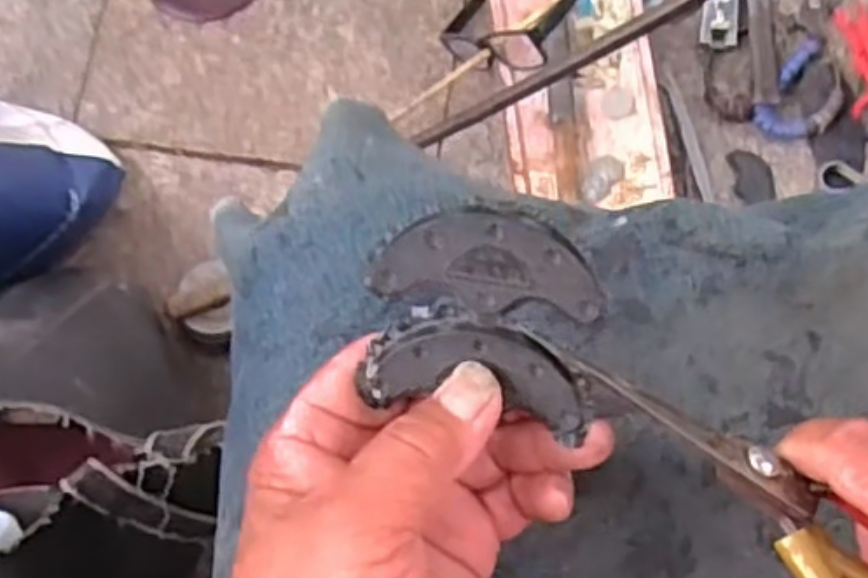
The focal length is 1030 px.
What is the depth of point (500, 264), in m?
0.26
